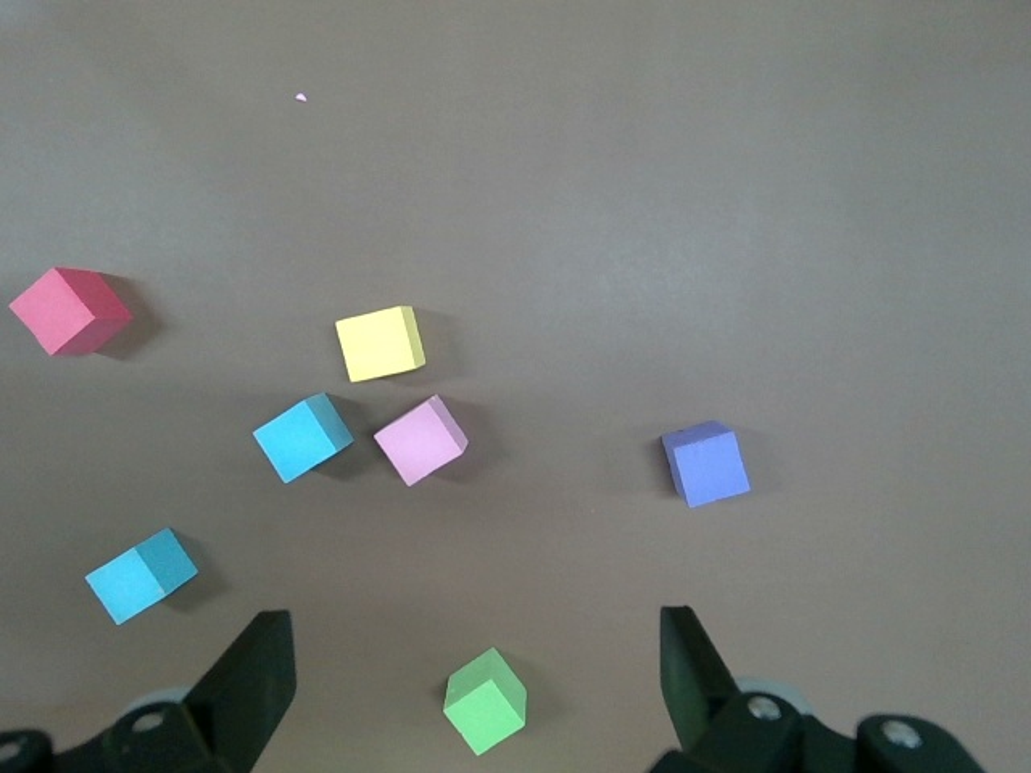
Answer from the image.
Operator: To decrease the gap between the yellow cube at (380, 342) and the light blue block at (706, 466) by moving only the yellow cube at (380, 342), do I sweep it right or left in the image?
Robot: right
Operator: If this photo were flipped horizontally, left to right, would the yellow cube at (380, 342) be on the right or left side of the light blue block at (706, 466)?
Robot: right
